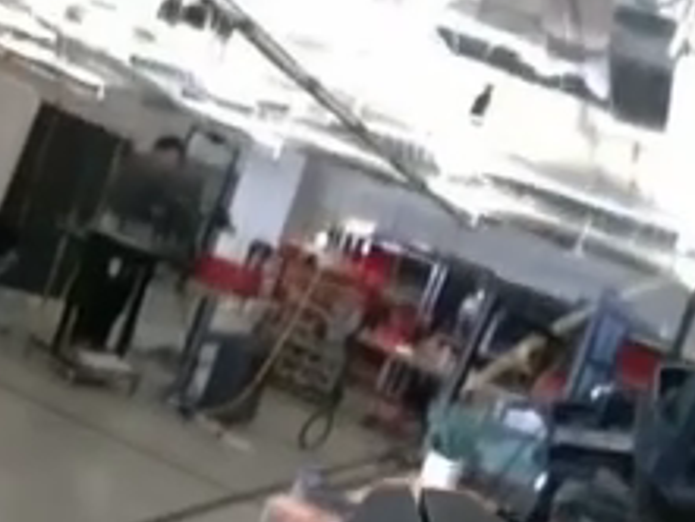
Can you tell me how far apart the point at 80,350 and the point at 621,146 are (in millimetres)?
2970

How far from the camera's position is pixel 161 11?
17.383 ft

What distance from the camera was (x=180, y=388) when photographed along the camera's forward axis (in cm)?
540.1

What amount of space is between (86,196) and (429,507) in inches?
217.81

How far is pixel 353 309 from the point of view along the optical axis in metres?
5.26

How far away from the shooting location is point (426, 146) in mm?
5167

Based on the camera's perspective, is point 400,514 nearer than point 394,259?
Yes

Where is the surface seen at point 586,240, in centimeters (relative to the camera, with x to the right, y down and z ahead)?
(117.3, -9.1, 504.7)

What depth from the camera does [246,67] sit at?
5291 mm

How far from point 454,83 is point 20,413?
8.577 feet

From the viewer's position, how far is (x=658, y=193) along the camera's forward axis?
4.99 m

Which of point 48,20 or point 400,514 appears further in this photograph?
point 48,20

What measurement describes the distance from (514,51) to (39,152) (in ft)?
8.22

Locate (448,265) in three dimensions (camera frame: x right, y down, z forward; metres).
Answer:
(0.509, 0.034, 5.191)

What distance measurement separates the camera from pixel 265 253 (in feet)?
17.57

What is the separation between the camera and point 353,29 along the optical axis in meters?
5.19

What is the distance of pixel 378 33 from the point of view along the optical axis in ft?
16.95

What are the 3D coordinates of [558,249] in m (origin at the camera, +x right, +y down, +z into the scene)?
(1.044, -0.045, 5.092)

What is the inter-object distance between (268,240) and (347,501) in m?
3.47

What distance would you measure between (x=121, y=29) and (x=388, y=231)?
1.70m

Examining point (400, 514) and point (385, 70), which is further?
point (385, 70)
